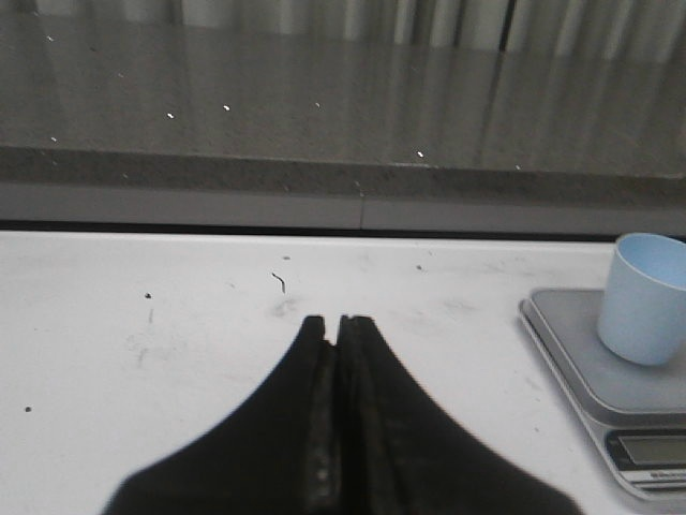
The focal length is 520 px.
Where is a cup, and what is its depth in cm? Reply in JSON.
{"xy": [642, 297], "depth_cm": 38.8}
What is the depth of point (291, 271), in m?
0.553
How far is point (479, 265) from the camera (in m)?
0.596
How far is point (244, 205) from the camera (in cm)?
59.2
